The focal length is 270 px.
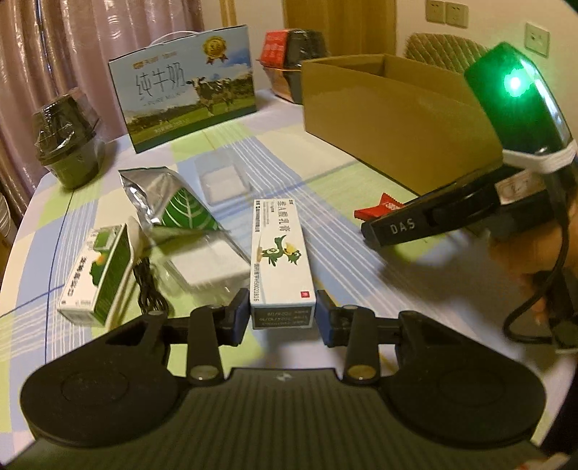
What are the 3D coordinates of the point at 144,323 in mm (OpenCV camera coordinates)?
(-51, 34, 85)

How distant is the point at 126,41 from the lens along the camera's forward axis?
92.2 cm

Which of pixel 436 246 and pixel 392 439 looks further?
pixel 436 246

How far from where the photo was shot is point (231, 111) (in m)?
0.517

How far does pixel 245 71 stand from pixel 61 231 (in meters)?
0.449

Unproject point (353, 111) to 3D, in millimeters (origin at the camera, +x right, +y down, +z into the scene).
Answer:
(92, -158, 329)

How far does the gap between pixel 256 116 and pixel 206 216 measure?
0.337 meters

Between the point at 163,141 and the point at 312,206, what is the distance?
0.354 meters

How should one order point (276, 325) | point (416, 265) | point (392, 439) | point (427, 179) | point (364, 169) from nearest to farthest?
point (392, 439), point (276, 325), point (416, 265), point (427, 179), point (364, 169)

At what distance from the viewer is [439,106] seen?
216 mm

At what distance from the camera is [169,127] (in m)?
0.468

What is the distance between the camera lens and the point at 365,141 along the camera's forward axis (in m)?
0.338

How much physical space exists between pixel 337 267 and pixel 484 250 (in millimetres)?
166

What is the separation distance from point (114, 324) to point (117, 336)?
168mm

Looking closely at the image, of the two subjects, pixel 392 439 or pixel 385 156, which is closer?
pixel 392 439

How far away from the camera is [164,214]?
249 millimetres

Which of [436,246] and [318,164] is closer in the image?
[436,246]

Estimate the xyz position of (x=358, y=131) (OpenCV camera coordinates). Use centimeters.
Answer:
(10.2, -13.4, 34.0)

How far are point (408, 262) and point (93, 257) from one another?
31.5cm

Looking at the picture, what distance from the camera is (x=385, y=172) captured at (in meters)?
0.335

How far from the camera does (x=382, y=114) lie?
28.8 cm

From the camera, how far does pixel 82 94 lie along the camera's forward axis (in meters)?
0.375

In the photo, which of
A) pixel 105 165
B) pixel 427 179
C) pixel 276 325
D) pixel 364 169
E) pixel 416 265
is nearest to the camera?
pixel 276 325
